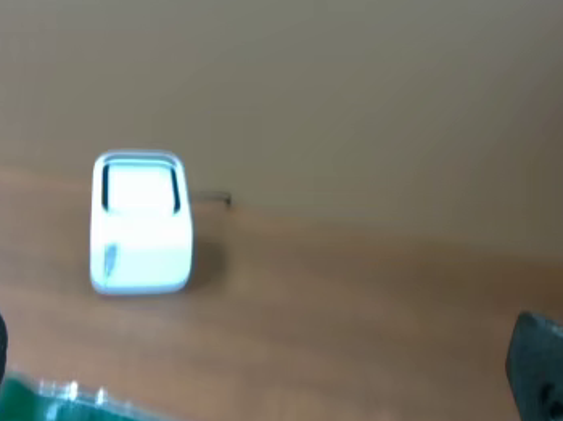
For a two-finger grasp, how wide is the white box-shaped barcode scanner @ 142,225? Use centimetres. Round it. 9 cm
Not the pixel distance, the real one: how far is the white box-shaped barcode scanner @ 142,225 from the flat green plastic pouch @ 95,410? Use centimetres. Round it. 16 cm
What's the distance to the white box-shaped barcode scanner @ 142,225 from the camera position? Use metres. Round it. 0.46 m
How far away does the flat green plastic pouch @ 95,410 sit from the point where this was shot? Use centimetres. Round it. 33 cm
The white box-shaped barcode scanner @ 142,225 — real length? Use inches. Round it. 6 in
